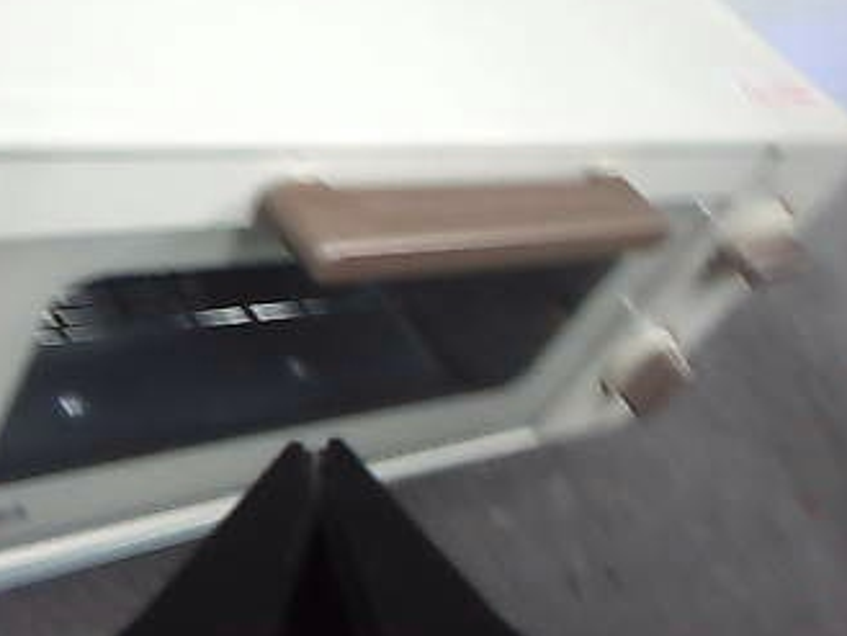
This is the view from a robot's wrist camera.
L/R offset to the oven at pixel [196, 88]:
Left by 0.029 meters
